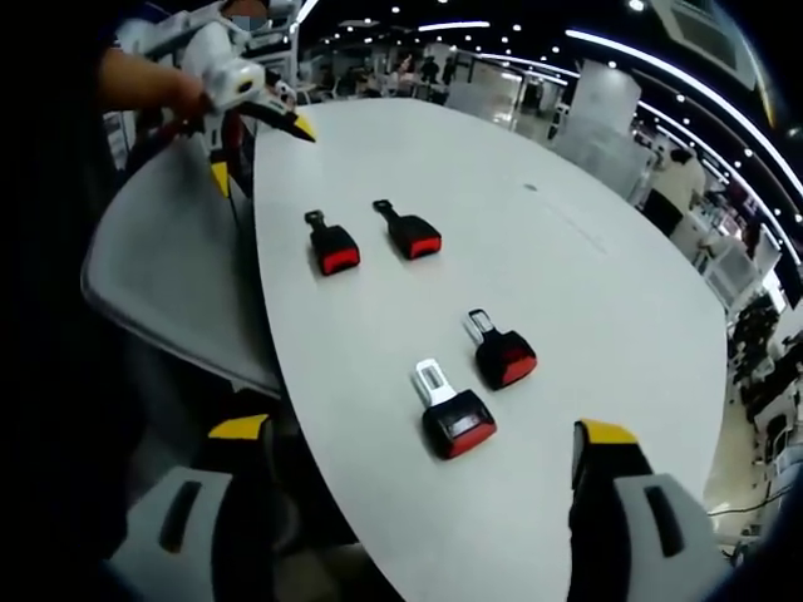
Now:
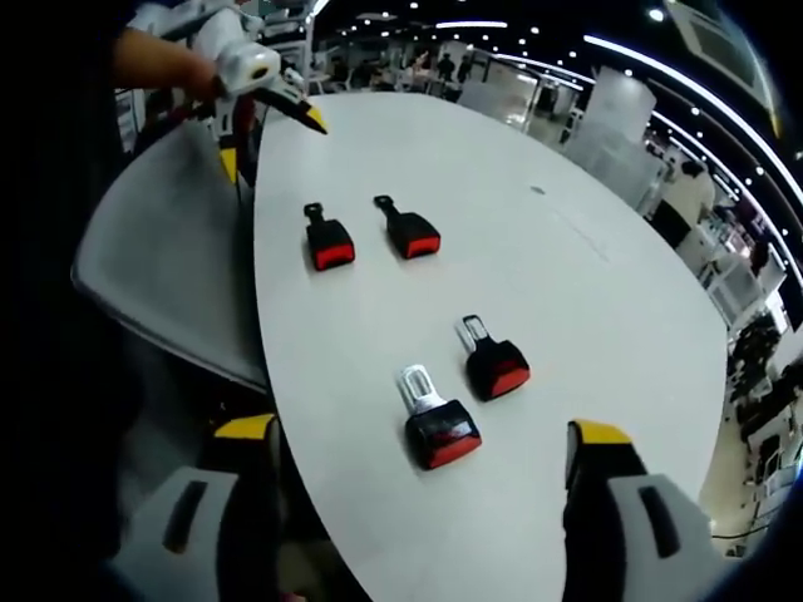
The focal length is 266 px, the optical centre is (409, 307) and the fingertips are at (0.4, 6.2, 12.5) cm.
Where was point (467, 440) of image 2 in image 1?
[483, 428]
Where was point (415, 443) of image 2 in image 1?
[433, 434]
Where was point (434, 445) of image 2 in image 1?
[452, 434]
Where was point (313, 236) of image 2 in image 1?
[317, 242]
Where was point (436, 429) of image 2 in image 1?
[452, 419]
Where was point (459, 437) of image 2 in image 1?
[475, 424]
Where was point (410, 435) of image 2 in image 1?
[427, 427]
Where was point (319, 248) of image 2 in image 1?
[325, 254]
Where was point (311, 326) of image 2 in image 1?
[322, 329]
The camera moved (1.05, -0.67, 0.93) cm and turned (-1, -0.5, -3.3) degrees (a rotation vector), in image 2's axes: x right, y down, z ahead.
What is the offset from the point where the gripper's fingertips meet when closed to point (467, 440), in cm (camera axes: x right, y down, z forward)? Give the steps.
Match in image 1: (483, 428)
Lens distortion: too large to triangulate
Depth ≈ 18.7 cm
Right of the camera ≈ 4.5 cm
Down from the camera ≈ 10.5 cm
From the fingertips = (right, down, depth) − fingertips = (4.5, 10.5, 18.7) − (0.4, 6.2, 12.5) = (4.1, 4.3, 6.2) cm
Between the fingers? no
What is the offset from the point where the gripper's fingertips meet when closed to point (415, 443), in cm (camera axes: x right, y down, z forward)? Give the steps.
Match in image 1: (433, 434)
Lens distortion: small
With the camera's turn undone = (433, 434) rotated by (1, 0.5, 3.3) degrees = (428, 430)
Disparity in x = 428 − 415 = 13 px
Pixels from centre = 428 − 409 = 19 px
Depth = (focal length × move right − pixels from centre × move ahead) / disparity = (266 × 1.05 − 19 × 0.93) / 13 = (279.3 − 17.67) / 13 = 261.63 / 13 = 20.1 cm
Right of the camera ≈ 0.5 cm
Down from the camera ≈ 11.4 cm
From the fingertips = (right, down, depth) − fingertips = (0.5, 11.4, 20.1) − (0.4, 6.2, 12.5) = (0.1, 5.2, 7.6) cm
Between the fingers? no
